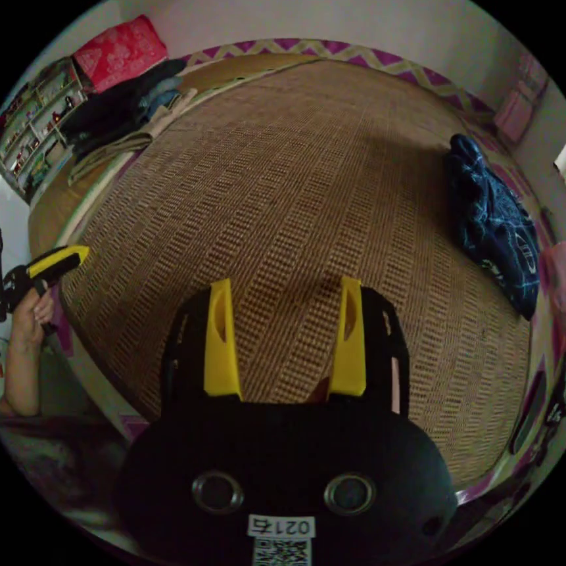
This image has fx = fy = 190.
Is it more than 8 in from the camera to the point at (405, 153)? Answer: Yes
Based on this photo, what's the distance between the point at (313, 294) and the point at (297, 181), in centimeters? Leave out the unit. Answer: 19.1
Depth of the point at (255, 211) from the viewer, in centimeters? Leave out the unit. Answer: 26.5
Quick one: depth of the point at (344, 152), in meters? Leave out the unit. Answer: 0.307
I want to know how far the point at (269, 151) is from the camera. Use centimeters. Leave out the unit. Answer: 31.1
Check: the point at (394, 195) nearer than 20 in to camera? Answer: Yes
